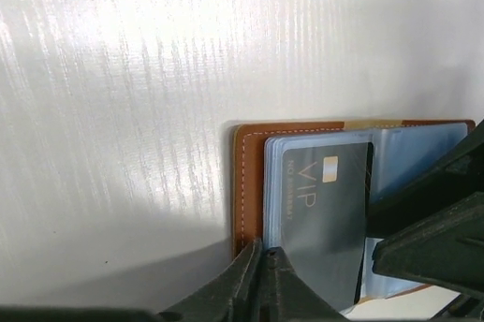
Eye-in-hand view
Input: Measure the gap from the fingertips to the grey credit card near (322, 215). [meters]
Output: 0.034 m
